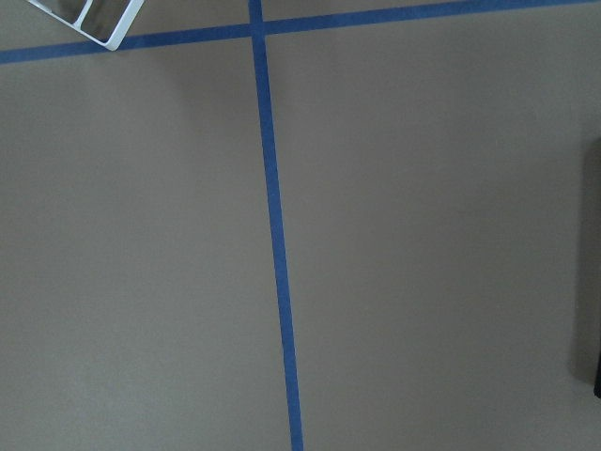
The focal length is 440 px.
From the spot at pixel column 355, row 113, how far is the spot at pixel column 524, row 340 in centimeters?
22 centimetres
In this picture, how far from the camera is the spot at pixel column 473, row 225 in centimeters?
34 centimetres
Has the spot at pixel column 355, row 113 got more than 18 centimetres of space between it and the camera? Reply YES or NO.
YES
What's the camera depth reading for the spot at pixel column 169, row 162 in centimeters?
34 centimetres
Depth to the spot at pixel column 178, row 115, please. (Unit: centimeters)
34 centimetres
